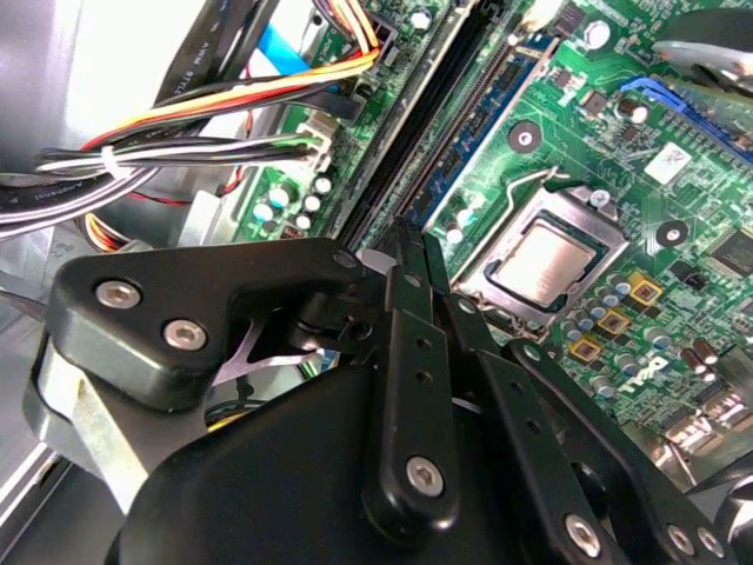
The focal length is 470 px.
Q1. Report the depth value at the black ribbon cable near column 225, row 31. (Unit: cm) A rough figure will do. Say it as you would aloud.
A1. Eleven centimetres

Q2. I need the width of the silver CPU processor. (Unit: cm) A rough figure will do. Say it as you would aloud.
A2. Six centimetres

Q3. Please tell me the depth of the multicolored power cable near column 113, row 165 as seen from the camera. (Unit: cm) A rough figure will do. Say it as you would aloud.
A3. Thirteen centimetres

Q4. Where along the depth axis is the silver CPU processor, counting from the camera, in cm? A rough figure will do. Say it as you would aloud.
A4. Nineteen centimetres

